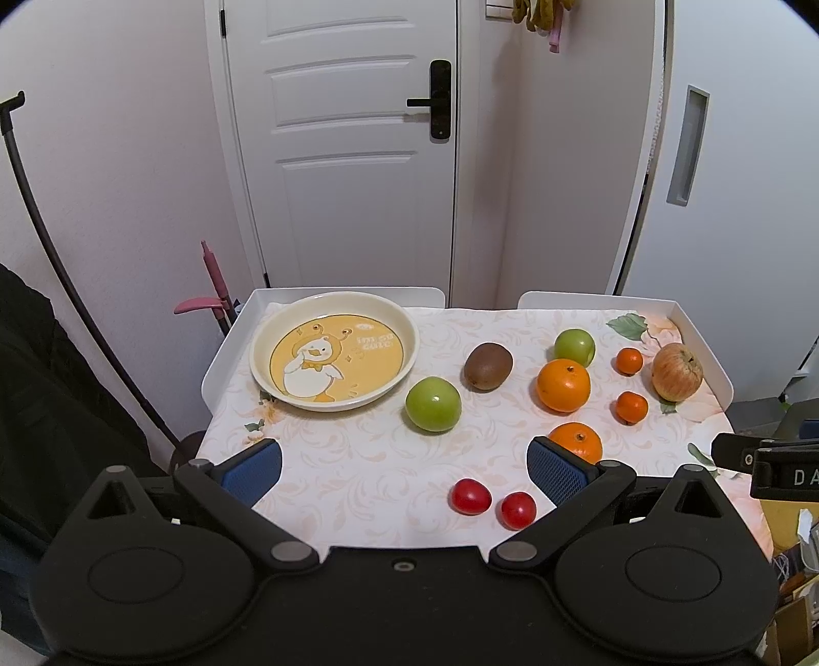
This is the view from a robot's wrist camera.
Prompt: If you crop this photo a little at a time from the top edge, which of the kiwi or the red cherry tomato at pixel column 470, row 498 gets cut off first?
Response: the kiwi

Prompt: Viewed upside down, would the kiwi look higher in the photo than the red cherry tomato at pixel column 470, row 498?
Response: no

